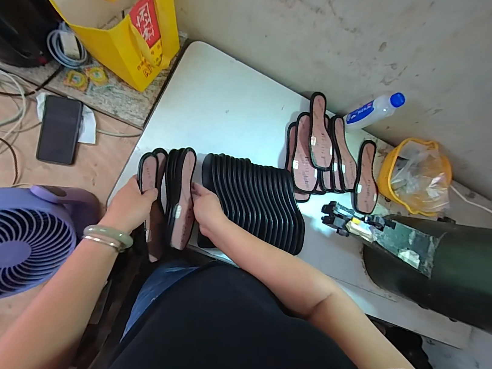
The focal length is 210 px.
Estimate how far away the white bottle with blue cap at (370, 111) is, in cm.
55.4
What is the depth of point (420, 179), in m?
0.571
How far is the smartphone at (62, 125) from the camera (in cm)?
51.4
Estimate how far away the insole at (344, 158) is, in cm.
61.1
